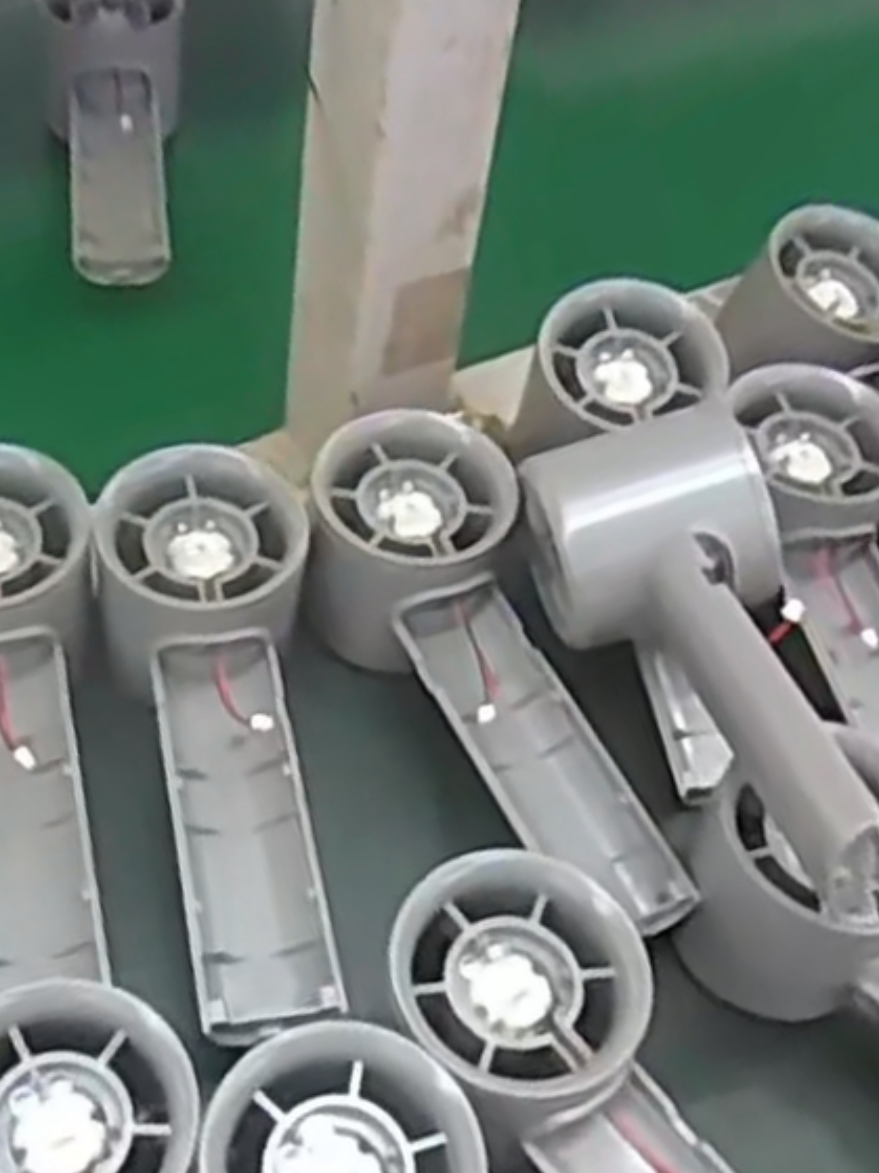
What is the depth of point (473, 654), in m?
0.39
